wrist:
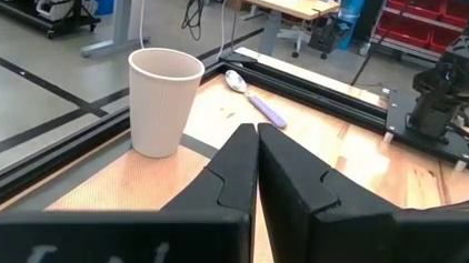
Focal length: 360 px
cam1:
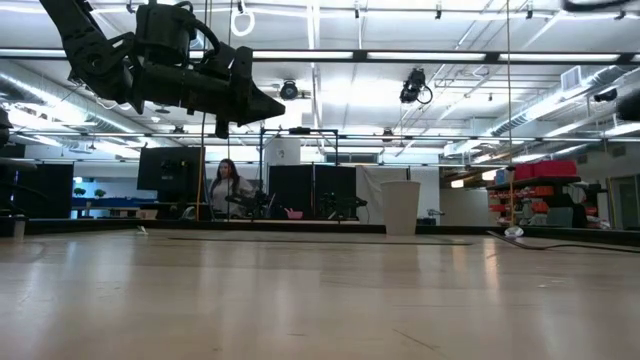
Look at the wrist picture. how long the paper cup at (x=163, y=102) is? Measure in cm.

12.3cm

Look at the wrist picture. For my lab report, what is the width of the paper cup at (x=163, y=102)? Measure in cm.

6.7cm

